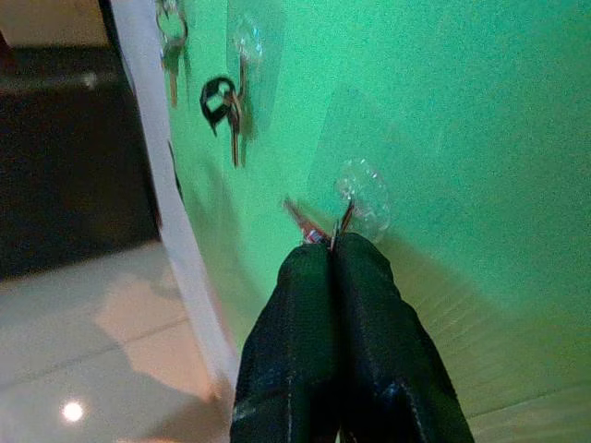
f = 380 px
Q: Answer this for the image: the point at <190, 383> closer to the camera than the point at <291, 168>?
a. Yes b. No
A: b. No
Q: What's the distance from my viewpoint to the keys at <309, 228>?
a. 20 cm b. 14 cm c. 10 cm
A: b. 14 cm
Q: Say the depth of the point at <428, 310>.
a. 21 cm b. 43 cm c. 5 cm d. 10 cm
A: d. 10 cm
